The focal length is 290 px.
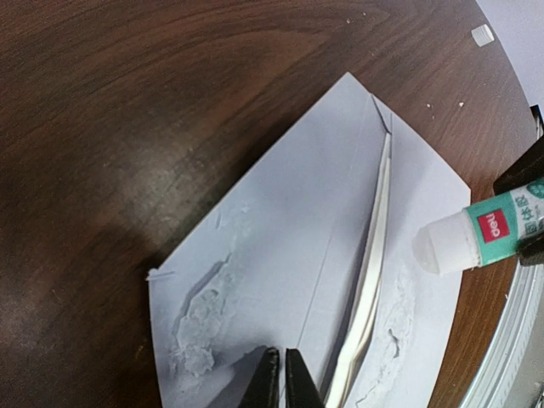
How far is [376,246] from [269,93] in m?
0.080

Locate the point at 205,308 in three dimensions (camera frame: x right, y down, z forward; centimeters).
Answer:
(-2.4, 3.1, 8.6)

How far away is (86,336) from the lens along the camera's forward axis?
69 mm

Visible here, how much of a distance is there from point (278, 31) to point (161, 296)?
0.119m

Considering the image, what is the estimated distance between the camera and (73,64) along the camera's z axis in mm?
73

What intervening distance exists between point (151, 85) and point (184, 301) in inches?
2.88

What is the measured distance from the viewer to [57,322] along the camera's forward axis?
0.213ft

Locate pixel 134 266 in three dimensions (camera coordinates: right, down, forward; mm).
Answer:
(-44, 16, 79)

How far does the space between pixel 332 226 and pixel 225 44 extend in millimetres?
86

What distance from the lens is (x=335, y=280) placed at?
0.110m

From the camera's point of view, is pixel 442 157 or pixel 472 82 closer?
pixel 442 157

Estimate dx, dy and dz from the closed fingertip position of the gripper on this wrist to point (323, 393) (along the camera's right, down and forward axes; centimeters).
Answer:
(1.7, 2.3, 1.0)

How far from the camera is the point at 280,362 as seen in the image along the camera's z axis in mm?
96

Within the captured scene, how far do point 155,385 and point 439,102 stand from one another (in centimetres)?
22.8

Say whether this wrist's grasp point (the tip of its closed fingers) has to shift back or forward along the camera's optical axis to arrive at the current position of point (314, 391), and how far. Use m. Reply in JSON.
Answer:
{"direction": "back", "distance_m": 0.027}

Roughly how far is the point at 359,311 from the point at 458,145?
0.148m

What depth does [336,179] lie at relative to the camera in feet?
0.382

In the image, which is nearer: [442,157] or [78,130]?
[78,130]

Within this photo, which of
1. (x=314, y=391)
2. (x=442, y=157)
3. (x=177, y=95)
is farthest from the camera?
(x=442, y=157)

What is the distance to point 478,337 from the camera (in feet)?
0.574

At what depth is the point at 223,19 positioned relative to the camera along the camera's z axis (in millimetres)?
101

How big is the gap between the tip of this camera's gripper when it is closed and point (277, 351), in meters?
0.007

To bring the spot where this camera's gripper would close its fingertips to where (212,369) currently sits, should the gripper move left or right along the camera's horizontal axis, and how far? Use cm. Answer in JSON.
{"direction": "left", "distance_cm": 2.4}

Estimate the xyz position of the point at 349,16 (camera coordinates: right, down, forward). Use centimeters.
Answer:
(4.2, -11.6, 13.9)

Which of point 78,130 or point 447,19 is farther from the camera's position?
point 447,19

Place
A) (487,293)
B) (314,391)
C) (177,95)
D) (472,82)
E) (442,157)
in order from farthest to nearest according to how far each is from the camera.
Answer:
(472,82) > (487,293) > (442,157) > (177,95) > (314,391)

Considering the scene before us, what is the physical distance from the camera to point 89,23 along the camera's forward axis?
75 mm
